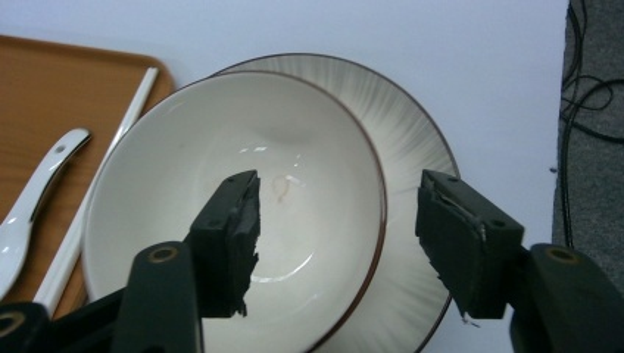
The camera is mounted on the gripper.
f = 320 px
<question>Measured from the camera, is point [459, 109] farther than the bowl near [183, 147]?</question>
<answer>yes</answer>
<question>Depth-wise, the plate near [412, 133] or point [567, 193]: which comes first?</question>
<answer>plate near [412, 133]</answer>
<question>How far is point [476, 150] from me, looking through this camera? Give it in centimeters. Leave out the unit.</question>
<answer>18.3</answer>
